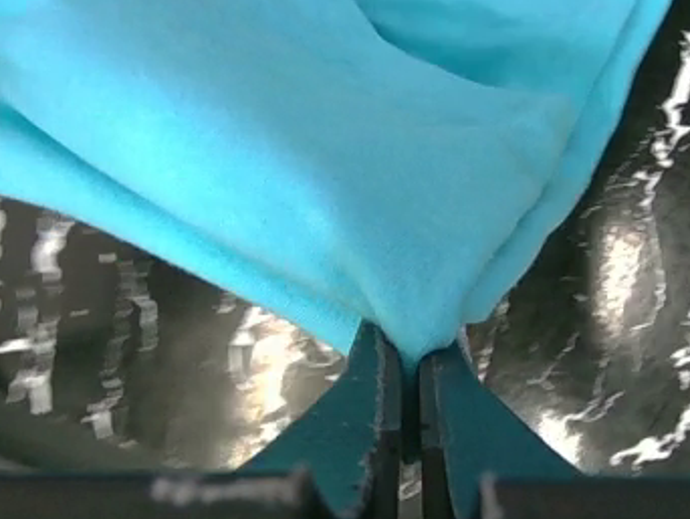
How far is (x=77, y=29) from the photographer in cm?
17.4

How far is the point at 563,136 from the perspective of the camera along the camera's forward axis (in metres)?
0.289

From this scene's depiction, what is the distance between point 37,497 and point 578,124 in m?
0.296

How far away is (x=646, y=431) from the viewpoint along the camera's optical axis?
31.6 cm

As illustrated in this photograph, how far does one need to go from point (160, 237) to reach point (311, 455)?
96 mm

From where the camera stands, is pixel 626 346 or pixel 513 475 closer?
pixel 513 475

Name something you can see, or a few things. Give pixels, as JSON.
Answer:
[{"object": "shirt", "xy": [376, 128]}]

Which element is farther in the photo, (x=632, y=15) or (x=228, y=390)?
(x=228, y=390)

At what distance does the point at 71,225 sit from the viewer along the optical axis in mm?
383

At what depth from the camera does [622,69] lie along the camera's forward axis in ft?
0.993

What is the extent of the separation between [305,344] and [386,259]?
22.1 centimetres

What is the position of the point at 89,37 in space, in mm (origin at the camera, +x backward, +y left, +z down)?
(-174, 54, -48)

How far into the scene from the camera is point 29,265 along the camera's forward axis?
15.38 inches

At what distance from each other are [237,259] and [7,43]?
0.069m

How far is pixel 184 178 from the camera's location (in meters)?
0.161

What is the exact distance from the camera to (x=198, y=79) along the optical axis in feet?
0.568

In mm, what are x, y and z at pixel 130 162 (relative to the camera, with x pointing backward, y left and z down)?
(-166, 44, -20)

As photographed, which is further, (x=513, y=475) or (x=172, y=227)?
(x=172, y=227)
